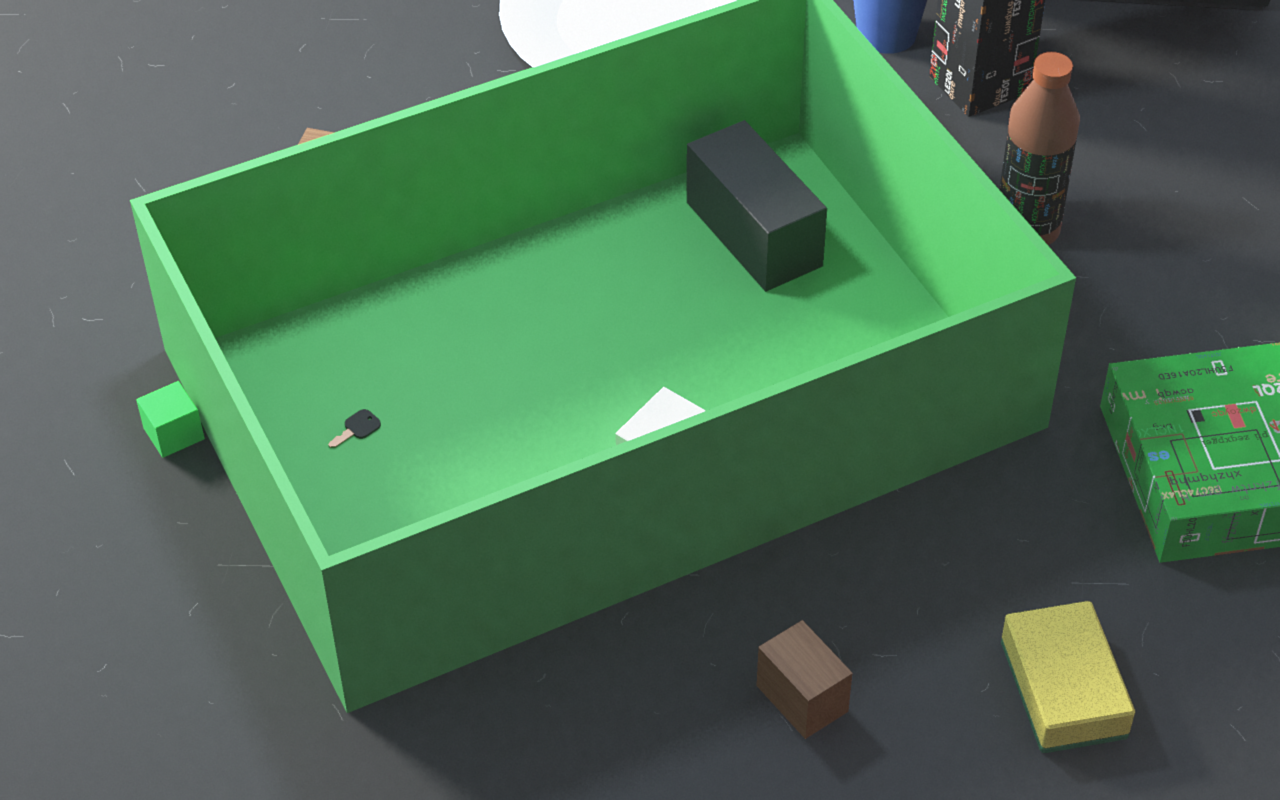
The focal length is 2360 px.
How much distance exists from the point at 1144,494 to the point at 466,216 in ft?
1.99

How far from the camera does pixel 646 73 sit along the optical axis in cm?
196.5

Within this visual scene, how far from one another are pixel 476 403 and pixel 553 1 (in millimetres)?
504

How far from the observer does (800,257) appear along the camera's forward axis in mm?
1967

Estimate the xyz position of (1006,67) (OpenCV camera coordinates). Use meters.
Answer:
(0.326, -0.296, 2.099)

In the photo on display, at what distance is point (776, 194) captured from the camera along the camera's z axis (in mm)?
1952

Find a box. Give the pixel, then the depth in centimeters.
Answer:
(756, 205), 194.3 centimeters

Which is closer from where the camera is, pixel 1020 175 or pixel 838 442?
pixel 838 442

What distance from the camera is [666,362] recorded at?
192.3 cm

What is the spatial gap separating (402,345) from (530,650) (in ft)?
1.07

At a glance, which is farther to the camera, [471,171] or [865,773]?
[471,171]

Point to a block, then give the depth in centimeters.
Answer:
[170, 419], 184.2 centimeters

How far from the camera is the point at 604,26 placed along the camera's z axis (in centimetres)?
220.3

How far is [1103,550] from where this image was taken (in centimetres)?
179.5

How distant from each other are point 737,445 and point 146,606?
462 millimetres

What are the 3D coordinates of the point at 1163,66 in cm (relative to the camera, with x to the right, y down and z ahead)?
(48.1, -30.6, 216.6)

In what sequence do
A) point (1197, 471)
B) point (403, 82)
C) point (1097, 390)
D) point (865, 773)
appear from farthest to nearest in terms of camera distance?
point (403, 82), point (1097, 390), point (1197, 471), point (865, 773)

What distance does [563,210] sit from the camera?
203.3cm

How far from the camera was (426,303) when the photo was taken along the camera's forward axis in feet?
6.46
